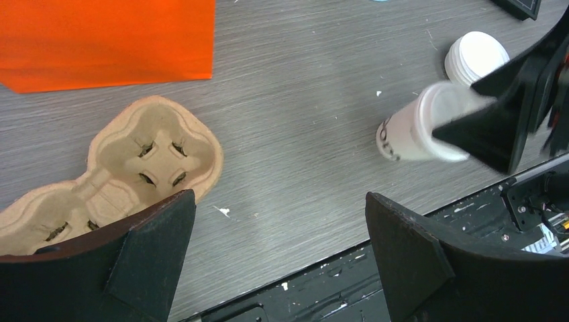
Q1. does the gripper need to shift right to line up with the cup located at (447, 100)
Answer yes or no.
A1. Yes

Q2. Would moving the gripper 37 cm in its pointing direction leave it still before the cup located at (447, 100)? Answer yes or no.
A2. No

